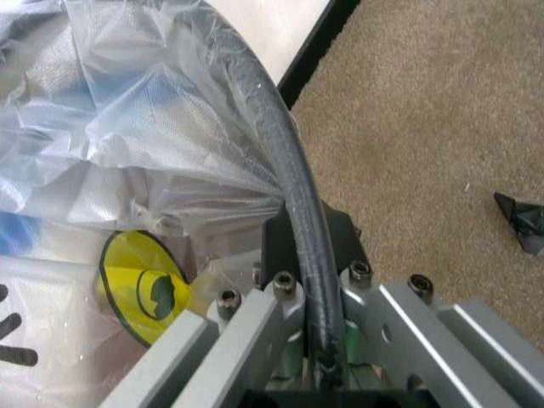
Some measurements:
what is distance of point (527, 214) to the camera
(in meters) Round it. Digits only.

0.29

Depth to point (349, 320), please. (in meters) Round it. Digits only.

0.09

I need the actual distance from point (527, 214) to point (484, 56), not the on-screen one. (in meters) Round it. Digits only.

0.17

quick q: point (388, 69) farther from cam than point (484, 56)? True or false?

True

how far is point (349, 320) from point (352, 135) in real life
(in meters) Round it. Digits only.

0.39

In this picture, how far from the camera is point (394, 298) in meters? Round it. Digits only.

0.08

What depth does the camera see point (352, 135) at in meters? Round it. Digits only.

0.45

